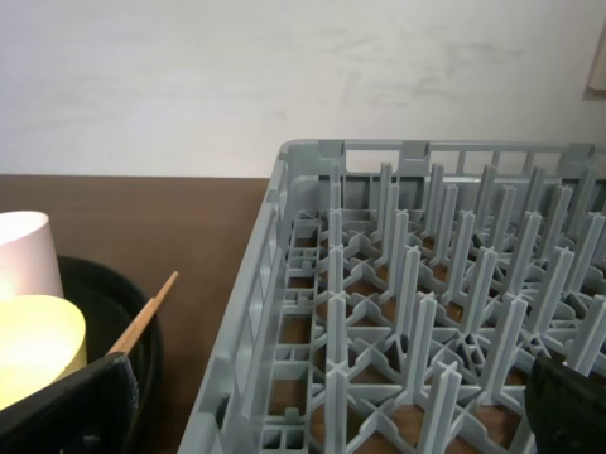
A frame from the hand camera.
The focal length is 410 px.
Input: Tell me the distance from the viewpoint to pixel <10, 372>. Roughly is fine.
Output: Around 31 centimeters.
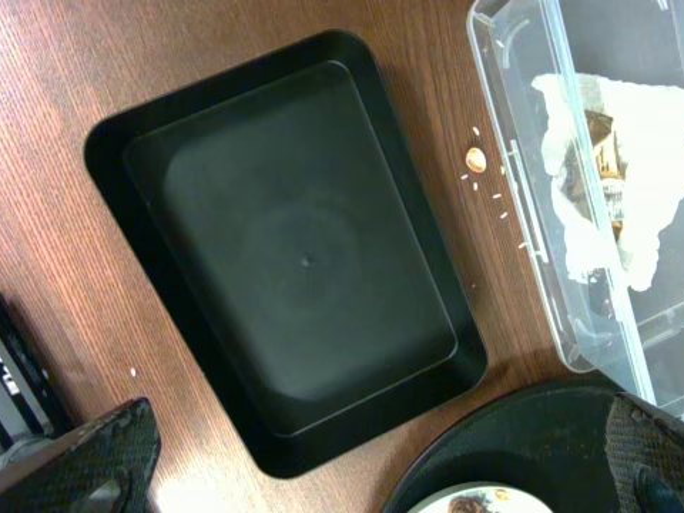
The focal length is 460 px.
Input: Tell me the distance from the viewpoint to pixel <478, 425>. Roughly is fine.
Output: Around 39 centimeters.
